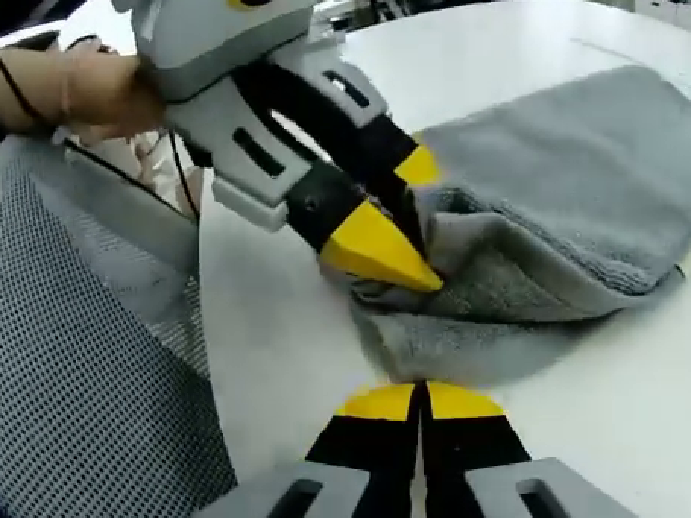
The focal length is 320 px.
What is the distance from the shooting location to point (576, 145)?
153 millimetres

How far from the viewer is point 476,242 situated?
4.30 inches

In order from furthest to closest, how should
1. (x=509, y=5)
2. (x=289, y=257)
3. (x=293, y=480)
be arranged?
(x=509, y=5), (x=289, y=257), (x=293, y=480)

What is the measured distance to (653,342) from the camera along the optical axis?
88mm

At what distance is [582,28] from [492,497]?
27.70 inches

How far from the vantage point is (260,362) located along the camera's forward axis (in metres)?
0.161

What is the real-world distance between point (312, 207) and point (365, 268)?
0.098 feet

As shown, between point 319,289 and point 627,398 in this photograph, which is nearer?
point 627,398

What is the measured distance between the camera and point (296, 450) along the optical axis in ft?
0.411

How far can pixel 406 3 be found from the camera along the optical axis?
1.745 metres

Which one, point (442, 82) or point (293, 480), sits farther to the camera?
point (442, 82)

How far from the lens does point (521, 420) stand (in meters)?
0.099

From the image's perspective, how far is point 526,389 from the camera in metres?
0.106

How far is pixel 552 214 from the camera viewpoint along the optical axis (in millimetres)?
135

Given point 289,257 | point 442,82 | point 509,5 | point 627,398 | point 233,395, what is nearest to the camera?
point 627,398

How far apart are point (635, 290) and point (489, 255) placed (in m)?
0.066

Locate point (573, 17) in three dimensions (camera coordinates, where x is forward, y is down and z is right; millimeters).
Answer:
(426, -548, 477)

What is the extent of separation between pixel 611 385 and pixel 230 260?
0.776ft

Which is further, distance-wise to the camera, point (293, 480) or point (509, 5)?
point (509, 5)

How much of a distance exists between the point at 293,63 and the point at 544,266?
0.138 m

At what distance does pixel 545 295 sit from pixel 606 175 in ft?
0.325

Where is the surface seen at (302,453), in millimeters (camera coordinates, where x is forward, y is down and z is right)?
(123, 85, -23)

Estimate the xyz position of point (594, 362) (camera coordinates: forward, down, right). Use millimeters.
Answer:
(98, 46, 100)
